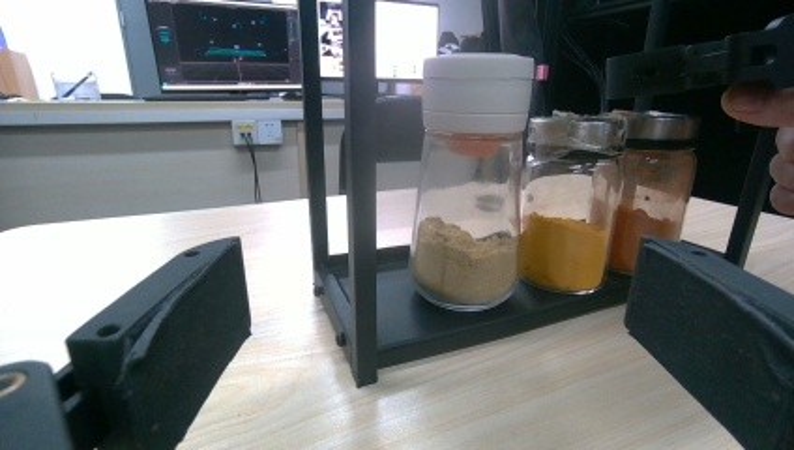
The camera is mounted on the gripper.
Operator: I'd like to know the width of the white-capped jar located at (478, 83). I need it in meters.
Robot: ~0.063 m
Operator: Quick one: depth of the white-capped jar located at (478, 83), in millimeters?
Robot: ~230 mm
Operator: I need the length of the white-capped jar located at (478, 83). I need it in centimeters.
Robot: ~15.7 cm
